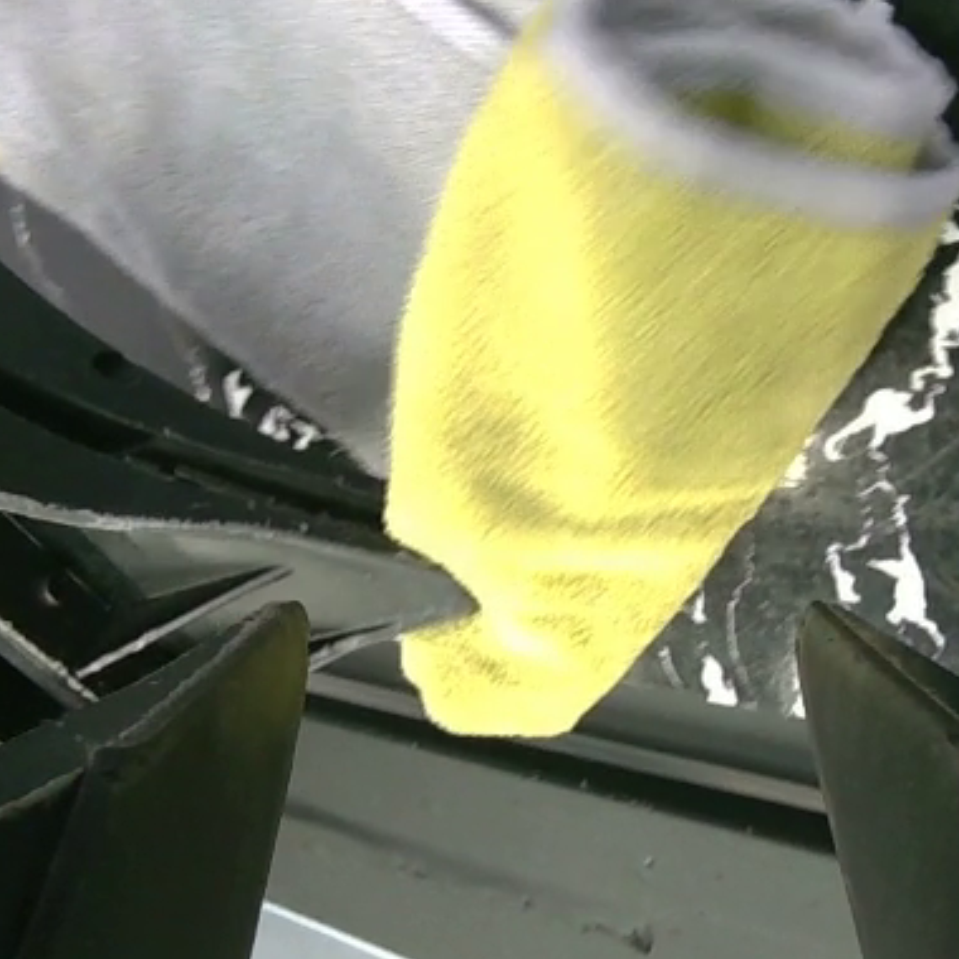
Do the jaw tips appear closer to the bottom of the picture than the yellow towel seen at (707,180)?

yes

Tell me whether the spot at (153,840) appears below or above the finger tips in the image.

below

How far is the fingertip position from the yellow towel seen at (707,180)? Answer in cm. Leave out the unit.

6.8

